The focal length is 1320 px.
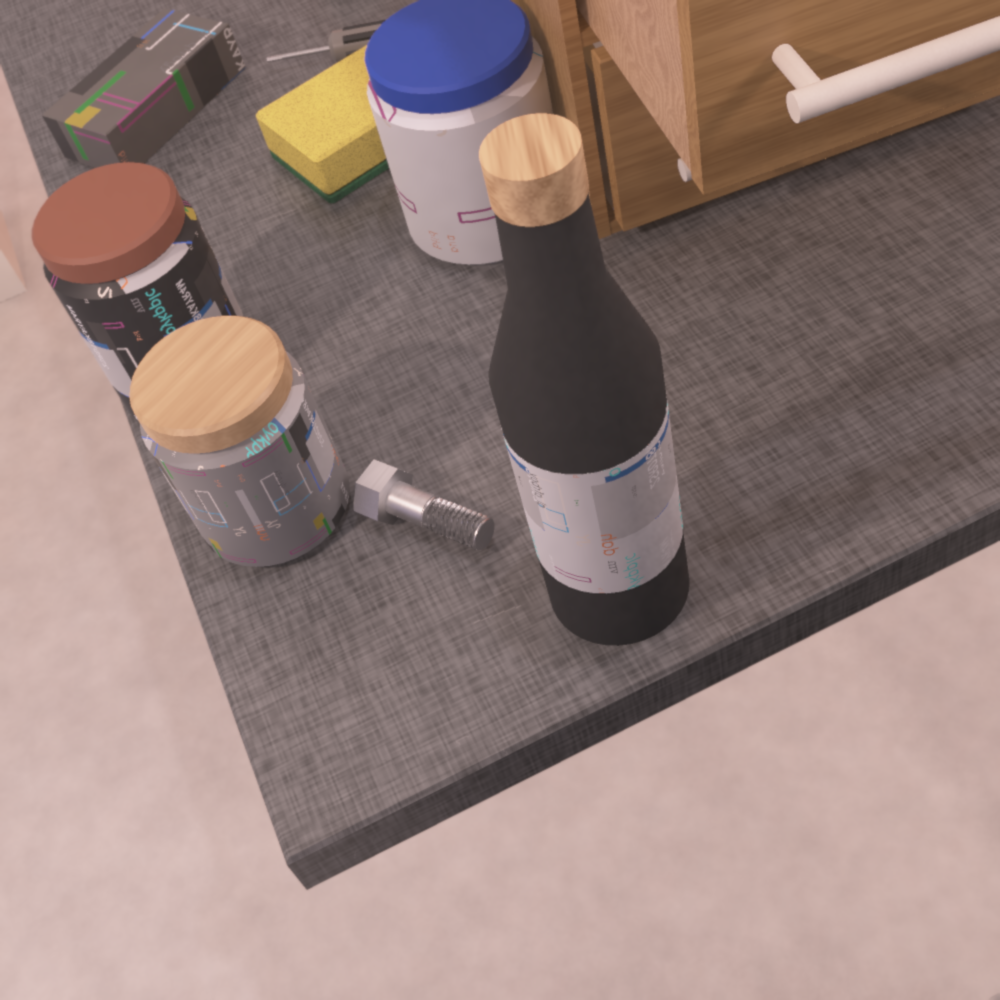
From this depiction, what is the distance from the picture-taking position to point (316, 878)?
0.530 m

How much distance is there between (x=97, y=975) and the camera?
1427 mm

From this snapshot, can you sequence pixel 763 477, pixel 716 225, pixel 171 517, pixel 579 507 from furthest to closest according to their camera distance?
pixel 716 225 → pixel 171 517 → pixel 763 477 → pixel 579 507

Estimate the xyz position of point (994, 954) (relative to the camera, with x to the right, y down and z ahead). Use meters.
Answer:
(0.478, 0.439, 1.273)

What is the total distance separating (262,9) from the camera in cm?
89.2

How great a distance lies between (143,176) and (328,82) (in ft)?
0.661

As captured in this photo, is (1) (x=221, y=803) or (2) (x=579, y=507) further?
(1) (x=221, y=803)

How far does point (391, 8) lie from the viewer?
86.4cm

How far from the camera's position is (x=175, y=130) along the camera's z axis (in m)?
0.820

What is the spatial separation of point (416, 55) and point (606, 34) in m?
0.101

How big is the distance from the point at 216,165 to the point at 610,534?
43.4 centimetres

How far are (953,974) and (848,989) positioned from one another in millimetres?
101

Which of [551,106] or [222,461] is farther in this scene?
[551,106]

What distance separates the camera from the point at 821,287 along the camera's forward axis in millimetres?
643

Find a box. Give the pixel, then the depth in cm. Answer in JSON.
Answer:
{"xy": [145, 90], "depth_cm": 79.7}

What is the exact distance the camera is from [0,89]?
255.6 centimetres

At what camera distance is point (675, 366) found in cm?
63.0

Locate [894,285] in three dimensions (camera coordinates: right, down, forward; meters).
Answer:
(0.190, -0.103, 0.635)

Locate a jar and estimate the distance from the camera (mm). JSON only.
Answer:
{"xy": [128, 264], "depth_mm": 579}
